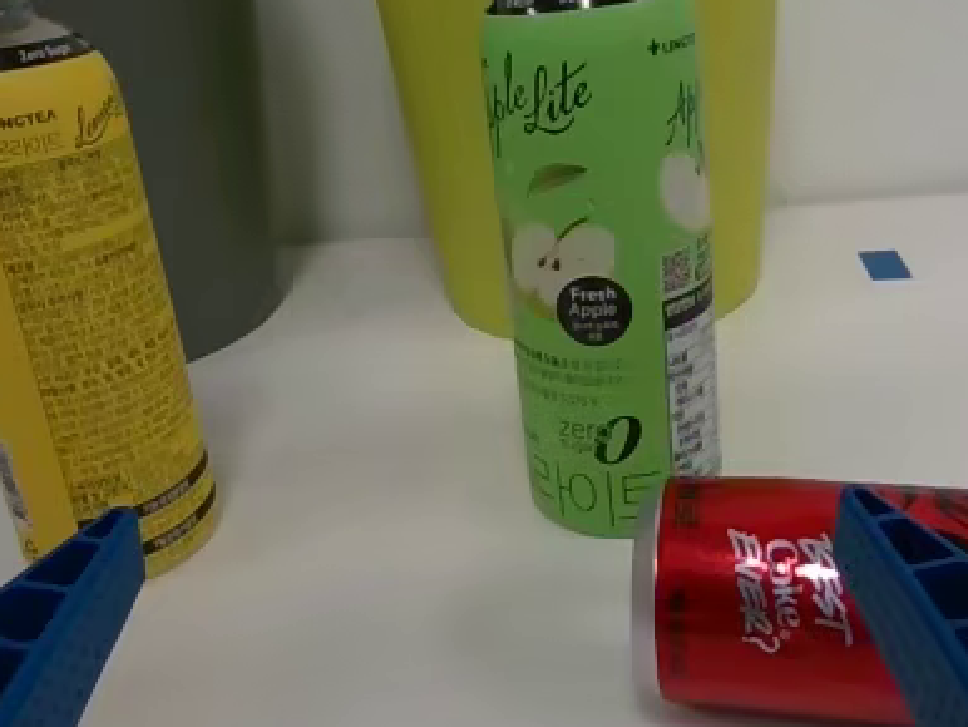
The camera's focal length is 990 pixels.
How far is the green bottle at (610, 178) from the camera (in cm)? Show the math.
Physical size ≈ 5.9 cm
Endpoints: (498, 189), (705, 170)
Apparent size = √((705 − 498)² + (189 − 170)²) = 208 px
Distance from the camera = focal length × physical size ÷ apparent size = 990 × 5.9 ÷ 208 = 28.1 cm
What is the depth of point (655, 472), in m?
0.296
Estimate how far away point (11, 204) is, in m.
0.268
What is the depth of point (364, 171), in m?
0.614
